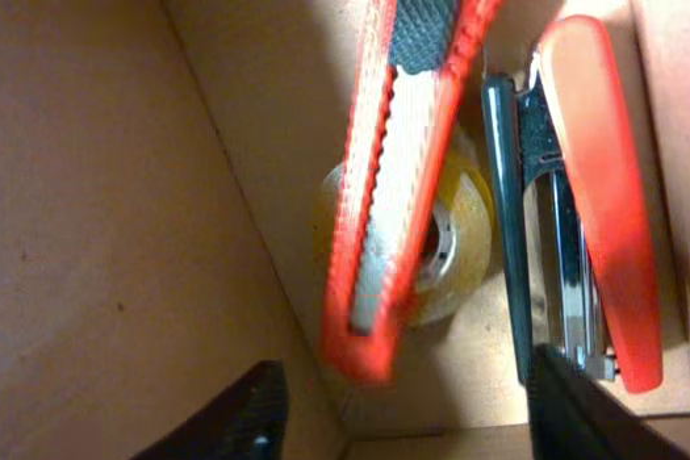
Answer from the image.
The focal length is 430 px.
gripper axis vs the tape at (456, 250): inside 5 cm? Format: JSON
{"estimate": true}
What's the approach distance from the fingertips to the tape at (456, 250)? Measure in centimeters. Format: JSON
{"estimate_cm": 3.6}
